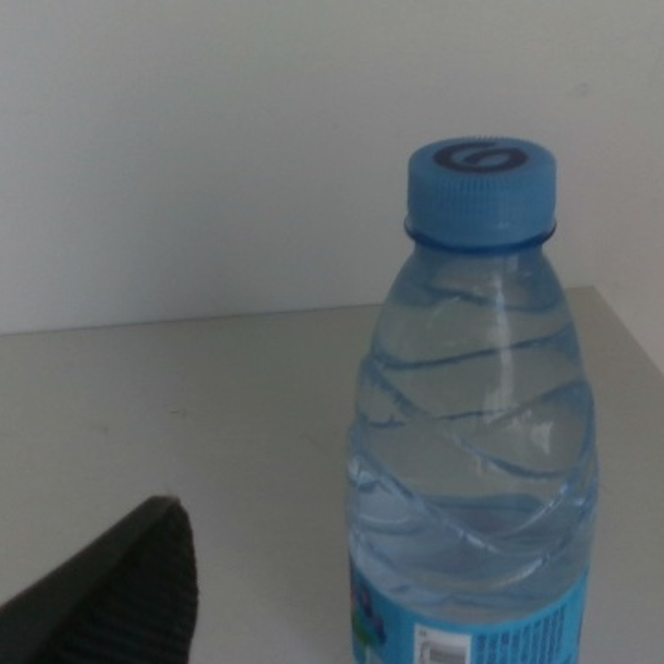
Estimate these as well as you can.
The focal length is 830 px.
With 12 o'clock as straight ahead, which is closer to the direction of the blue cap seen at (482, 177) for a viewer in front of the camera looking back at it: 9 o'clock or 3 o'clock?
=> 9 o'clock
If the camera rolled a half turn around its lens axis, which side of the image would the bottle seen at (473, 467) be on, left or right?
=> left
